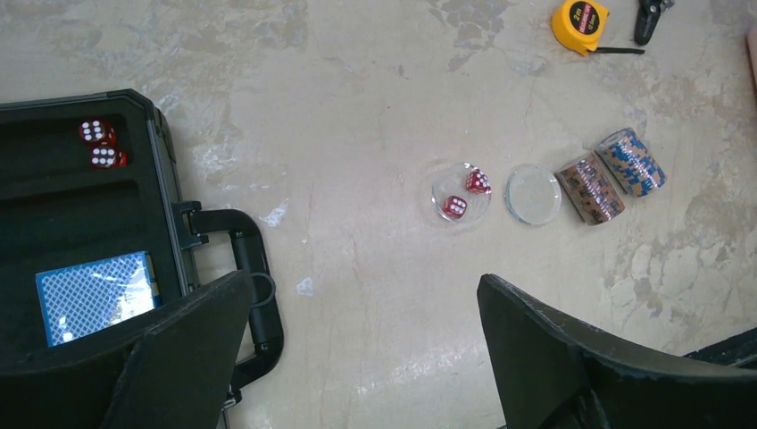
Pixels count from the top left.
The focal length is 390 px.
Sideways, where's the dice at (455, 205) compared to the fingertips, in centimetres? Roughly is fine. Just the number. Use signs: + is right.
8
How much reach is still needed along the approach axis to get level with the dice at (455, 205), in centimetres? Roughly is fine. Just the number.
18
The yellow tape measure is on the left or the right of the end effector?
right
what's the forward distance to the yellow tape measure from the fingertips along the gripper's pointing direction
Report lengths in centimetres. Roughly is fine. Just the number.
37
